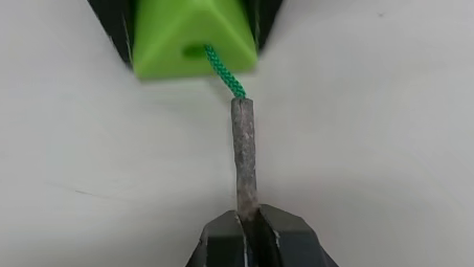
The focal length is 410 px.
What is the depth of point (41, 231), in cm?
9.9
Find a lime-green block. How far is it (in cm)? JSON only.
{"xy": [189, 8], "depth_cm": 8.4}
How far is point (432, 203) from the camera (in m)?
0.10
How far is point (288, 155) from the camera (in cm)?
10.1
